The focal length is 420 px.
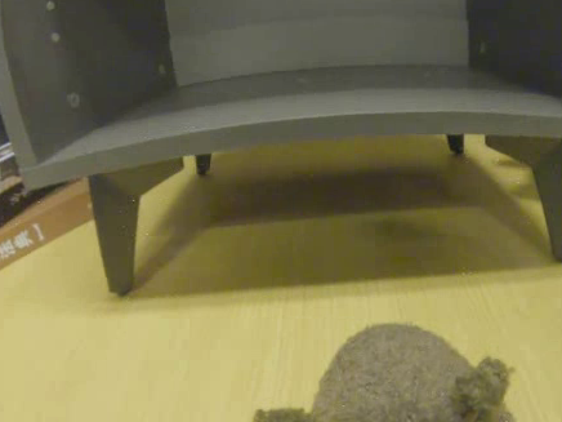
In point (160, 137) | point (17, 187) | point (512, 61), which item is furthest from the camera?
point (17, 187)

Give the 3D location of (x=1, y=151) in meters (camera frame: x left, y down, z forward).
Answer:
(0.384, -0.117, 0.471)

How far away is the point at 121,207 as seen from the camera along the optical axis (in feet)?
0.990

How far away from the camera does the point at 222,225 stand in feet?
1.349

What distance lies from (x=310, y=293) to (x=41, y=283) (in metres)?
0.276

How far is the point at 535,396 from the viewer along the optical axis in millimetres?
163

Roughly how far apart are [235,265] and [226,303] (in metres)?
0.056

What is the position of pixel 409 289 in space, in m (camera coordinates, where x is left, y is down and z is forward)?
(-0.089, 0.061, 0.275)

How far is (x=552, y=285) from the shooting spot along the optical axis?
0.254 metres

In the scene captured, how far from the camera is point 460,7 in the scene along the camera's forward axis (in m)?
0.401

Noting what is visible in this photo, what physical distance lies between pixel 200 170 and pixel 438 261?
0.356 meters

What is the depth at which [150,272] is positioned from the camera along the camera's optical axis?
1.138 feet

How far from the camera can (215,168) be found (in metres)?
0.570

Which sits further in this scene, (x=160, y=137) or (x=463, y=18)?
(x=463, y=18)

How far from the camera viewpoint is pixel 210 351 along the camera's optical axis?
24.1 cm

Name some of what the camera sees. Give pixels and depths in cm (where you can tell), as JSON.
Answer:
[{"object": "wooden floor", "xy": [29, 378], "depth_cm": 23.0}, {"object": "grey shoe cabinet", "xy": [315, 102]}]

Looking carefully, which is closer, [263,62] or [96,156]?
[96,156]

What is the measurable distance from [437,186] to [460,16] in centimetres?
24.7
